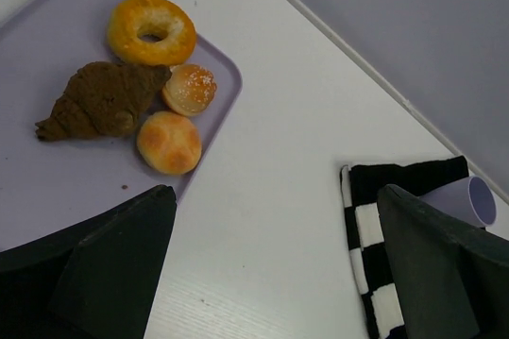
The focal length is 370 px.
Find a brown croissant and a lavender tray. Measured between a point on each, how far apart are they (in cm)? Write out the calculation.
Brown croissant: pixel (104, 99), depth ≈ 32.4 cm
Lavender tray: pixel (45, 188), depth ≈ 31.5 cm
Difference in the image plane ≈ 9.0 cm
Depth difference = 32.4 - 31.5 = 0.9 cm
Distance = √(difference in the image plane² + depth difference²) = √(9.0² + 0.9²) = 9.0 cm
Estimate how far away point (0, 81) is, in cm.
32.0
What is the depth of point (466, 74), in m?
0.639
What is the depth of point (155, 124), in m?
0.362
